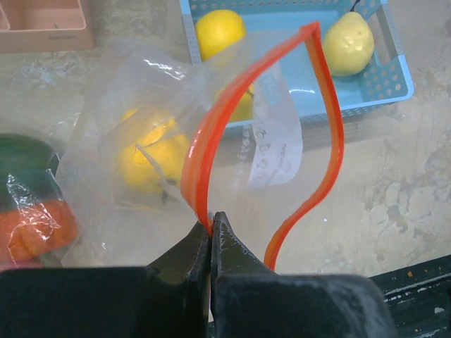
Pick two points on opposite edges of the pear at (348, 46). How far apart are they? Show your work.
Physical size ≈ 8.2 cm
Edges: (339, 18), (357, 72)
Size in the image = √((357 - 339)² + (72 - 18)²) = 57 px
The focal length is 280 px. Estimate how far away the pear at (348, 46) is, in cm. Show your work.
Depth = focal length · physical size / size in the image = 280 · 8.2 / 57 = 40.3 cm
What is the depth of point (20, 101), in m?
0.344
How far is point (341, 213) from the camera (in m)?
0.413
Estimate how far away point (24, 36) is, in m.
0.327
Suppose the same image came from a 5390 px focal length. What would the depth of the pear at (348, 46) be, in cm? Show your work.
Depth = focal length · physical size / size in the image = 5390 · 8.2 / 57 = 775.4 cm
